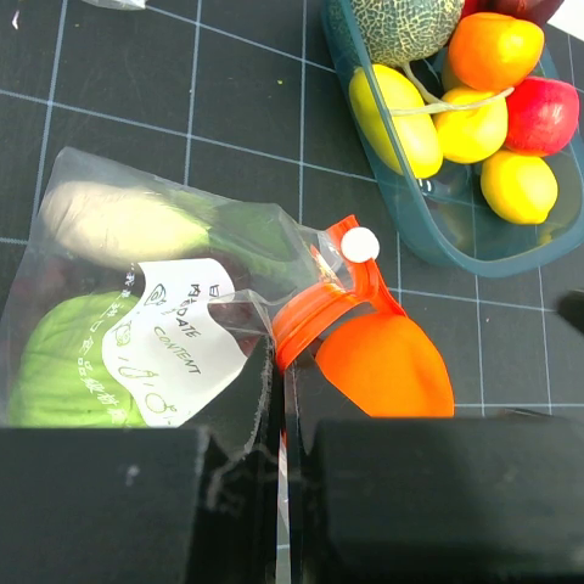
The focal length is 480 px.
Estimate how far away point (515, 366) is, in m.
0.517
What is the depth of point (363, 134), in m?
0.452
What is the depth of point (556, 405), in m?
0.536
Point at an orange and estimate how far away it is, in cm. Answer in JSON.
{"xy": [495, 49], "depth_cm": 40.3}
